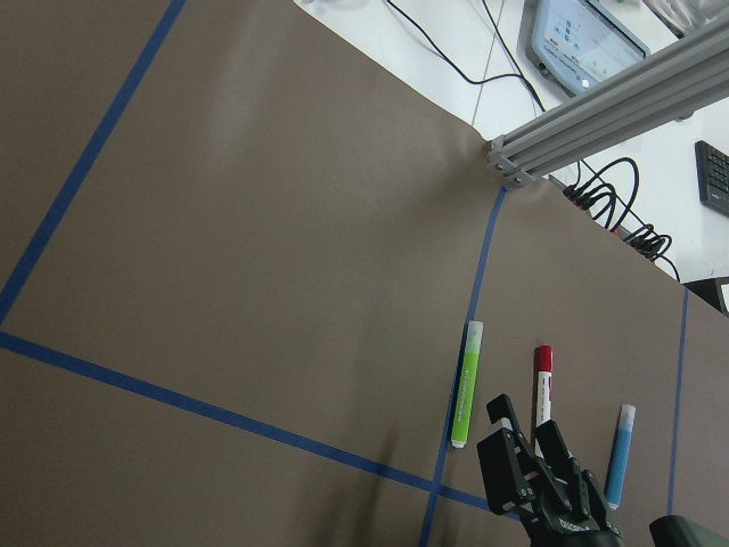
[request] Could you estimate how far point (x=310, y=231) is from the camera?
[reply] 50.2cm
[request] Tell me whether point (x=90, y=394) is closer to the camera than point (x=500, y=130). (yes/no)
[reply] yes
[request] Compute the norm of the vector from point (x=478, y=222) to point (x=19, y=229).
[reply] 45.2cm
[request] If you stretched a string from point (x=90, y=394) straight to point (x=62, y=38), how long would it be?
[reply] 28.1cm
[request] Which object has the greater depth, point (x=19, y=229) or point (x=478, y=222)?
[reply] point (x=478, y=222)
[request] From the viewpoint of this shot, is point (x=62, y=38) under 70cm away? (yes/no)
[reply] yes
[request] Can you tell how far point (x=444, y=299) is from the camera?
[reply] 57.2cm
